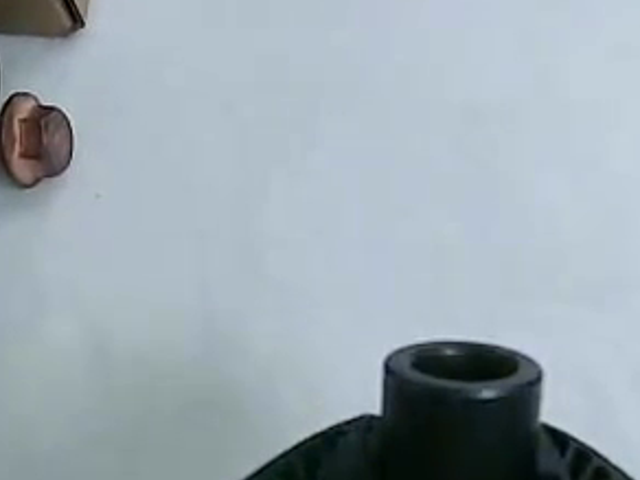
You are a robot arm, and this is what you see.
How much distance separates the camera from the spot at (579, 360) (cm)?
~20.9 centimetres
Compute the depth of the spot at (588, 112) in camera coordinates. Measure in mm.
~236 millimetres
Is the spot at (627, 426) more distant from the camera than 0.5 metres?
No
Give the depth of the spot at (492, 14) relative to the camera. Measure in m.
~0.250 metres
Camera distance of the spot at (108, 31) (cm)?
~25.7 centimetres
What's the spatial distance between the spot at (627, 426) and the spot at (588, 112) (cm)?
~7.8 centimetres
